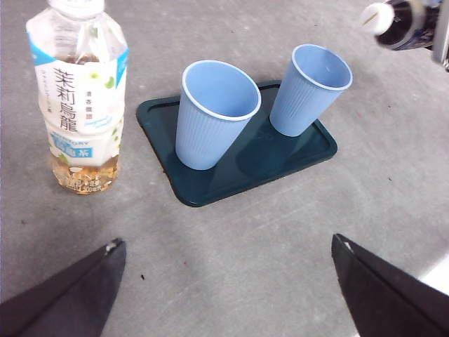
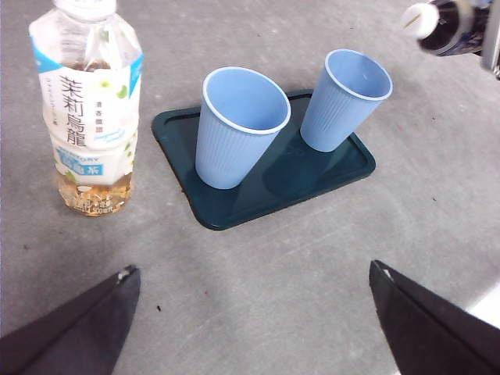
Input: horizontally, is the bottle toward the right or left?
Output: Left.
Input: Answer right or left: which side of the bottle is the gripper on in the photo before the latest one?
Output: Right.
